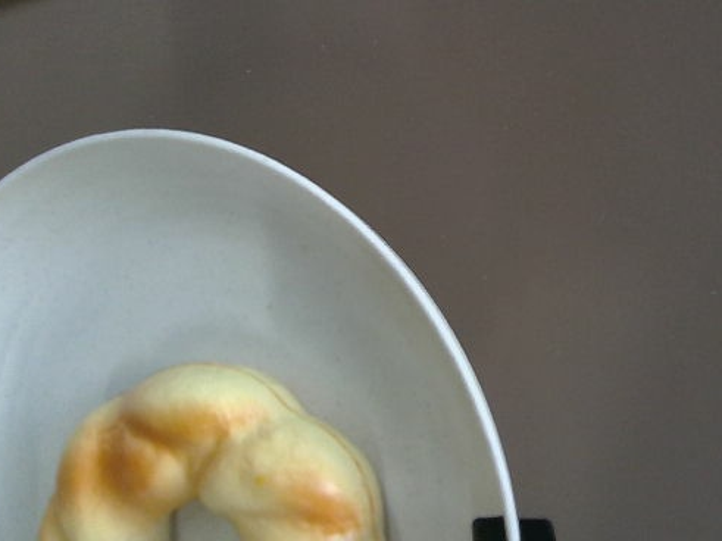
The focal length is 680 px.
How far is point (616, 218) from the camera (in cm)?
26.0
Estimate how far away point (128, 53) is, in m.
0.35
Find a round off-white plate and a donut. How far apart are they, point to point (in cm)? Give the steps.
Round off-white plate: pixel (146, 250), depth ≈ 19.2 cm
Donut: pixel (213, 434), depth ≈ 16.7 cm
Difference across the image ≈ 5.1 cm
Depth difference = 19.2 - 16.7 = 2.5 cm
Distance = √(difference across the image² + depth difference²) = √(5.1² + 2.5²) = 5.7 cm
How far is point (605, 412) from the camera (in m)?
0.26
